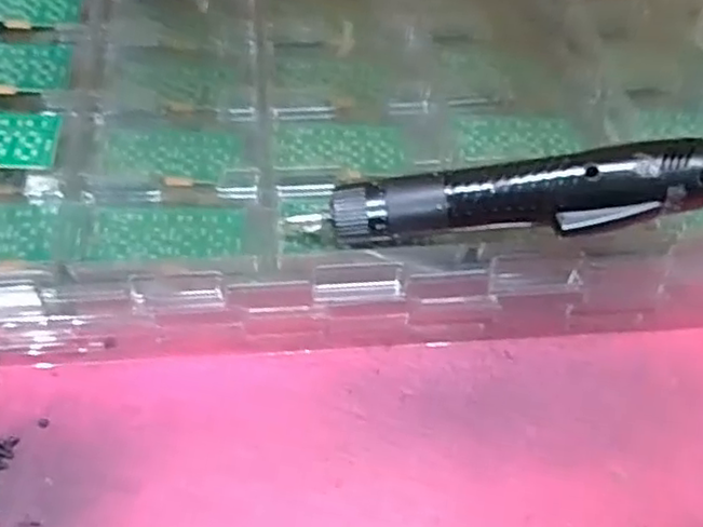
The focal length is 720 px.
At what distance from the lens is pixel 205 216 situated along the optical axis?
1.481ft

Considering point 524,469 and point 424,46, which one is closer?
point 524,469

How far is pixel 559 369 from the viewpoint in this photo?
436 mm

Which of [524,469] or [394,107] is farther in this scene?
[394,107]

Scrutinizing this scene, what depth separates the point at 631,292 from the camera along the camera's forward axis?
43.6 cm

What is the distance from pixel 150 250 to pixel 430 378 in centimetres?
18.6

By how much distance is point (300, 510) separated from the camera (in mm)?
381

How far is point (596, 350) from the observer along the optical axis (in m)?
0.444

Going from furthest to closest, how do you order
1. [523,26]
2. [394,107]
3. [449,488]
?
[523,26] > [394,107] > [449,488]

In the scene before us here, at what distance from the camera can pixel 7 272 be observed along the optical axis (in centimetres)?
39.8

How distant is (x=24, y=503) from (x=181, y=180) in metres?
0.217

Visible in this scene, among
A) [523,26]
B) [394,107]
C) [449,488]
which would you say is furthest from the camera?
[523,26]

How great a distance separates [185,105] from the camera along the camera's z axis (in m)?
0.504

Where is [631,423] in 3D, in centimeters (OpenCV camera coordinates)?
(15.9, 9.2, 41.7)

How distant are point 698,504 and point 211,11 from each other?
465 millimetres

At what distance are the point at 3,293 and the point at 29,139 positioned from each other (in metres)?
0.114

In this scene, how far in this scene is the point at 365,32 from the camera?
0.554 metres

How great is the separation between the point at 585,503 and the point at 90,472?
0.271 metres

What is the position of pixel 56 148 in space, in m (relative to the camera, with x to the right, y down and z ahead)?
(-0.188, -0.073, 0.448)

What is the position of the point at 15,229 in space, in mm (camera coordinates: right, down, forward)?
(-204, -20, 421)

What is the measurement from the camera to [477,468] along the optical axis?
0.398 meters

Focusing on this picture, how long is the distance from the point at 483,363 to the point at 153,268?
0.206 metres

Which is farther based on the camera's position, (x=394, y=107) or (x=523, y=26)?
(x=523, y=26)
